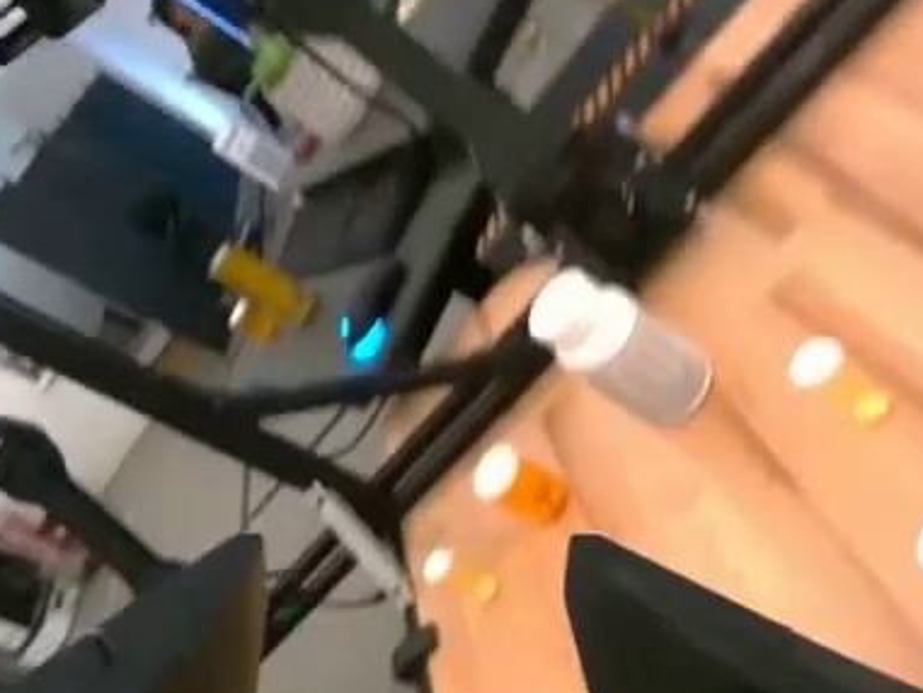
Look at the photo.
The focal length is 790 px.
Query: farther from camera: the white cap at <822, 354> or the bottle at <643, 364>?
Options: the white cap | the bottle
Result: the bottle
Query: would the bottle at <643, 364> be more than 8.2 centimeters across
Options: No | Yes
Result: No
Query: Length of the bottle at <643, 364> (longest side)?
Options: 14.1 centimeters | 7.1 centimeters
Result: 14.1 centimeters
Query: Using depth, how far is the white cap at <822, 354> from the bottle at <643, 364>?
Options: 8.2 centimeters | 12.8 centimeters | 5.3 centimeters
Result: 12.8 centimeters
